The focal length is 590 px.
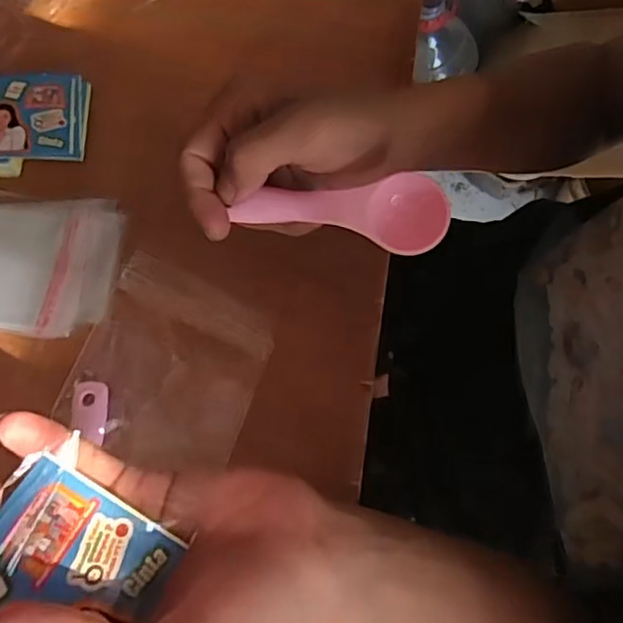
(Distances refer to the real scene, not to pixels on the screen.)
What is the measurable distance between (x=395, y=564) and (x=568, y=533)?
15.5 centimetres

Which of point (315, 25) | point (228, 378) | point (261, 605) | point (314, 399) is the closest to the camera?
point (261, 605)

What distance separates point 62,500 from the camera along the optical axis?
209 mm

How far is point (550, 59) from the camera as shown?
1.252 feet

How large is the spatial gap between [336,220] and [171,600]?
150 millimetres

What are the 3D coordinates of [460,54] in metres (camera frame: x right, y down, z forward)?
(0.292, -0.502, 1.063)

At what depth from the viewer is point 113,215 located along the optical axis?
39.0 cm

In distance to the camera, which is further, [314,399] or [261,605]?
[314,399]

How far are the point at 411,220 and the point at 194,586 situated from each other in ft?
0.513

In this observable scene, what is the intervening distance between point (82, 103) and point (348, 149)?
0.779 ft

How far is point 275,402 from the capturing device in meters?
0.358

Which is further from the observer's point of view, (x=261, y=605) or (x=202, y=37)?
(x=202, y=37)

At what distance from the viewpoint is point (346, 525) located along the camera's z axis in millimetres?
247

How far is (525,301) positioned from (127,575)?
0.294 metres

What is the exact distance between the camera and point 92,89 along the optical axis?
1.345 ft

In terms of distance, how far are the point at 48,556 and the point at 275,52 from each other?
0.351 meters

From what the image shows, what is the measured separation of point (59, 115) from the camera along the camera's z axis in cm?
39.6

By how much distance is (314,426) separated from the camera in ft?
1.171

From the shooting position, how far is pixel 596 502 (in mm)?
306

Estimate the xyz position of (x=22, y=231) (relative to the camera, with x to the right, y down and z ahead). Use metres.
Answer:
(-0.183, -0.055, 0.388)

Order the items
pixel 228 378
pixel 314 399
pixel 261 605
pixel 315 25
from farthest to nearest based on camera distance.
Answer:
pixel 315 25 > pixel 314 399 > pixel 228 378 > pixel 261 605

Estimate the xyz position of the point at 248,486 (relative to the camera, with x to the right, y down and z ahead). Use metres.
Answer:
(-0.022, 0.062, 0.238)

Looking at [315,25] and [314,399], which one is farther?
[315,25]
